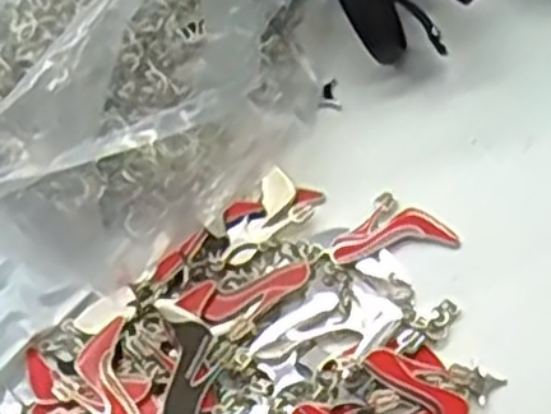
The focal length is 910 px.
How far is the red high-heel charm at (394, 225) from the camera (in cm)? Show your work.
Endpoints: (329, 255), (457, 235)
Actual size ≈ 4.8 cm
Apparent size = √((457 − 329)² + (255 − 235)²) = 130 px
Depth = focal length × actual size ÷ apparent size = 910 × 4.8 ÷ 130 = 33.6 cm
